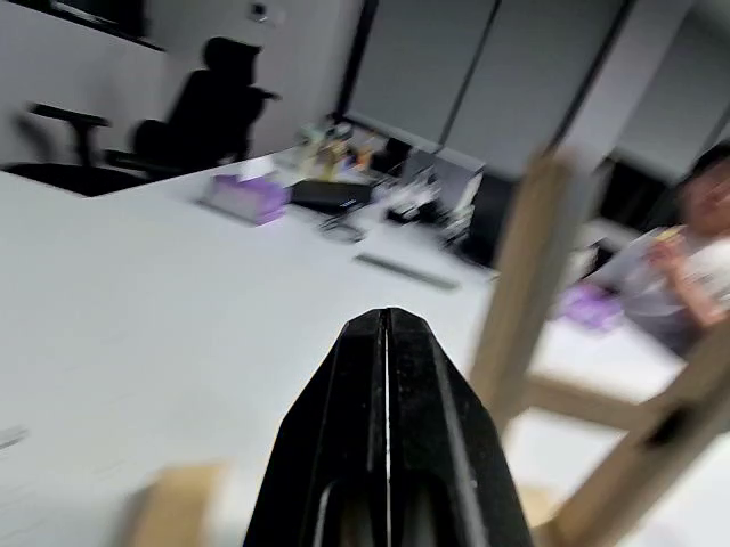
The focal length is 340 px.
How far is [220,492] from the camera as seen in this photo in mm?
208

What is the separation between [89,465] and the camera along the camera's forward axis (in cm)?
19.2

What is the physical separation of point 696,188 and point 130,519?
129.2 cm

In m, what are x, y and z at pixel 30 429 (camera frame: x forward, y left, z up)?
(0.194, 0.197, -0.076)

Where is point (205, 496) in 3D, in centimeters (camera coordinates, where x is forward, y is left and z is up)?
(19.3, 9.5, -11.2)

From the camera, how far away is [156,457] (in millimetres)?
210

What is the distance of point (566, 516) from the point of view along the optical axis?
8.89 inches

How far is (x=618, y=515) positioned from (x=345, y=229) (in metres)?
0.736

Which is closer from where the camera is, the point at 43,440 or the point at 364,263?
the point at 43,440

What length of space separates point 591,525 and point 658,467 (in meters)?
0.054

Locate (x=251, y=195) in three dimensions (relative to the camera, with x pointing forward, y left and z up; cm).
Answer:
(59.1, 21.4, 17.2)

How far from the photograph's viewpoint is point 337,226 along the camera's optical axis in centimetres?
84.7

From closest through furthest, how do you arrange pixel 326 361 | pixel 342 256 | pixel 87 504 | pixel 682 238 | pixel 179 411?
1. pixel 326 361
2. pixel 87 504
3. pixel 179 411
4. pixel 342 256
5. pixel 682 238

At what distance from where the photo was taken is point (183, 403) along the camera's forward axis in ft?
0.818

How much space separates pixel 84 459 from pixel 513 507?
0.240m

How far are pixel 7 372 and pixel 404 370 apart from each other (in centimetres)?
28.5

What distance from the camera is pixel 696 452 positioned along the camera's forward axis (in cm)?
19.0

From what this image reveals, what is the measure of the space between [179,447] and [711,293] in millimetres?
1241

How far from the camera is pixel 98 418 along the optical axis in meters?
0.216

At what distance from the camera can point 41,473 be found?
178mm

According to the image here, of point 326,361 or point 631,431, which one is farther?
point 631,431

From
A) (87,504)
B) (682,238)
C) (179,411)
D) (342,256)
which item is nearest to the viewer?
(87,504)

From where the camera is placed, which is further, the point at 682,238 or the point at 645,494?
the point at 682,238
